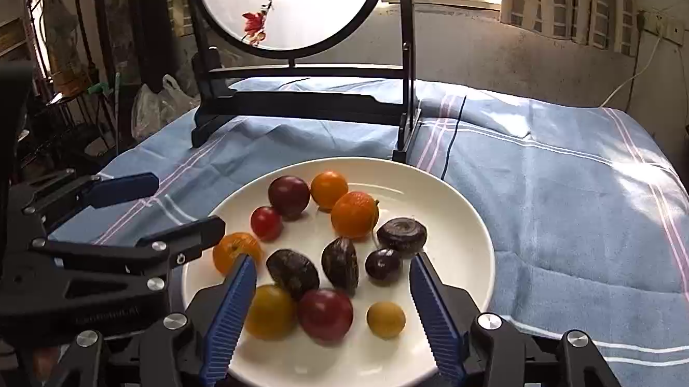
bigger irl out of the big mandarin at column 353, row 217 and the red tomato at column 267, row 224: the big mandarin
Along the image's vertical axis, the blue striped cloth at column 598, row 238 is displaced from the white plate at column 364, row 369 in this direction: up.
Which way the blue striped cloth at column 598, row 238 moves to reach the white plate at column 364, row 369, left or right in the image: left.
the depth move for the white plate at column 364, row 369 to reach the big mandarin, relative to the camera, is farther
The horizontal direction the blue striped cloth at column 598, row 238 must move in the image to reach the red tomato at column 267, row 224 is left.
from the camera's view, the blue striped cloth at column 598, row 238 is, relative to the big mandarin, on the right.
